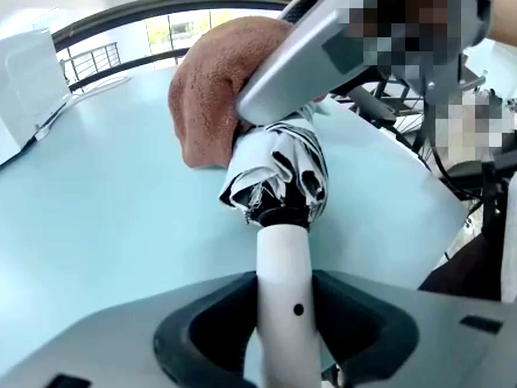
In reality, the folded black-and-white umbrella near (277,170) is 5.9 cm wide.
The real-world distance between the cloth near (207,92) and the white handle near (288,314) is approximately 13.0 cm.
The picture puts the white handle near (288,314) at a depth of 7.7 cm.
